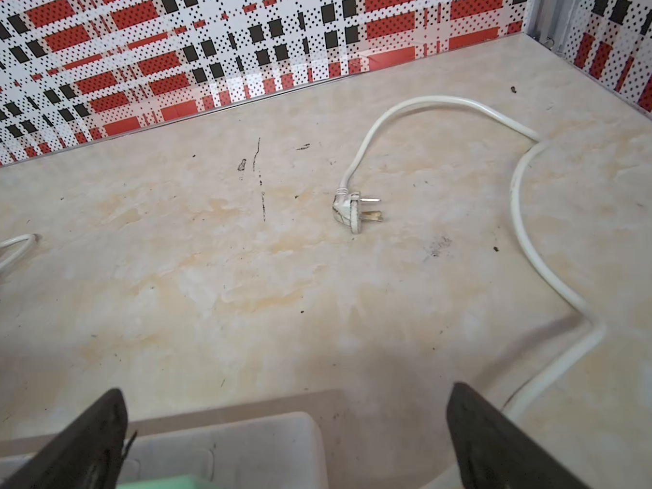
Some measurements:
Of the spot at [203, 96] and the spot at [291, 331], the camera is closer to the spot at [291, 331].
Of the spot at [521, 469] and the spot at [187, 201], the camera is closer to the spot at [521, 469].
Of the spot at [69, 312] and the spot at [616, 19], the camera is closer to the spot at [69, 312].
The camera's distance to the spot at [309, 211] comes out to 311 millimetres.
